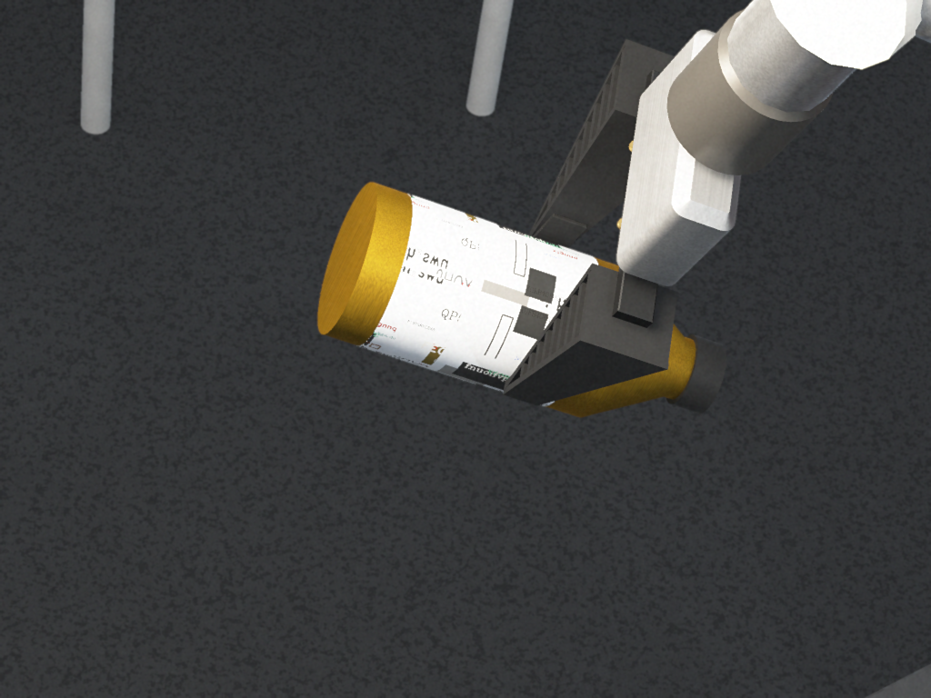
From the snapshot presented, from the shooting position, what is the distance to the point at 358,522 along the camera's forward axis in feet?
7.821

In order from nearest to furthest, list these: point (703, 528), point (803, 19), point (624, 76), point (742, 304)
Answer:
point (803, 19), point (624, 76), point (703, 528), point (742, 304)

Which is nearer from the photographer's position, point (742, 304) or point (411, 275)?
point (411, 275)

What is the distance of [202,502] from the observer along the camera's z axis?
237.8 centimetres

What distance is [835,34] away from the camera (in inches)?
34.38

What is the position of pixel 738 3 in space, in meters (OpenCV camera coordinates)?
(0.286, -0.362, 2.911)

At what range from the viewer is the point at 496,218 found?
2653mm

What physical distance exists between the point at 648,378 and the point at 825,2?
10.93 inches

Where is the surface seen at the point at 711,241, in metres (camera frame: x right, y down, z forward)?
(0.086, -0.038, 0.973)

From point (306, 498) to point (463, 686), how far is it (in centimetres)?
23.0

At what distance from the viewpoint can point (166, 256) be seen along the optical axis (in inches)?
101.04

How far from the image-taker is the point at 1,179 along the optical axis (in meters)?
2.607

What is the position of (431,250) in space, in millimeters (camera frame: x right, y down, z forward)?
(-13, -38, 1080)

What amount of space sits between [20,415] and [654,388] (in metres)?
1.376

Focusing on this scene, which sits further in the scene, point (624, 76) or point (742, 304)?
point (742, 304)

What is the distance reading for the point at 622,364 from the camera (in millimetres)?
1013

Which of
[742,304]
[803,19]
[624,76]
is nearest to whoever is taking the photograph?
[803,19]

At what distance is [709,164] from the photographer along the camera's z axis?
96.3 cm

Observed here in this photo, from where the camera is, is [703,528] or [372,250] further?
[703,528]

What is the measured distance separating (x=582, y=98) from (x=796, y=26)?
1.906 meters

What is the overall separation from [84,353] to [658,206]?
1.555 m

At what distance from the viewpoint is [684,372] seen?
112.7 cm

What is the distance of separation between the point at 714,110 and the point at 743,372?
1.626m
